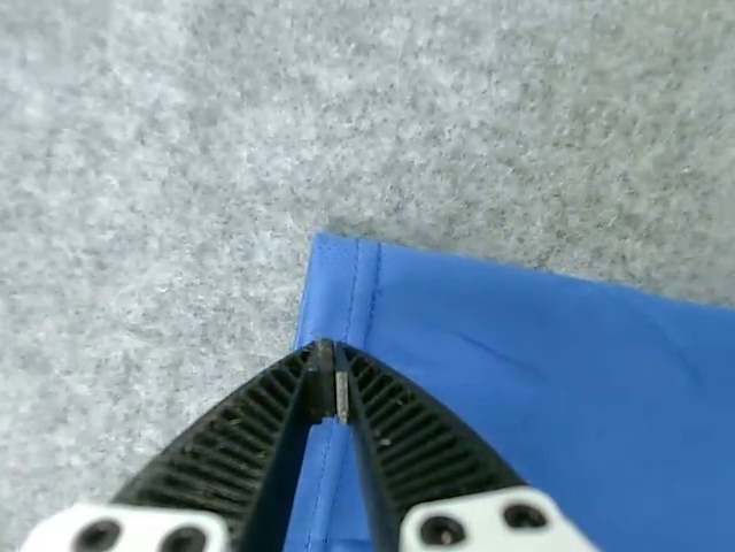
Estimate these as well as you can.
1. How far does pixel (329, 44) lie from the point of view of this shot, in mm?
Pixel (329, 44) sits 147 millimeters from the camera.
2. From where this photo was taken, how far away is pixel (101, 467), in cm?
Pixel (101, 467) sits 17.6 centimeters from the camera.
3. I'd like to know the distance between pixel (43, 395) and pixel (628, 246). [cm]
As the crow flies, pixel (43, 395) to pixel (628, 246) is 19.0 centimeters.
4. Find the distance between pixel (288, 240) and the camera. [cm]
The camera sees pixel (288, 240) at a depth of 15.9 centimeters.
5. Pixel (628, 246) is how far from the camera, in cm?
Measured from the camera, pixel (628, 246) is 15.8 centimeters away.
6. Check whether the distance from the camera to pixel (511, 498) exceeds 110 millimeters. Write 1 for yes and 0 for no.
0
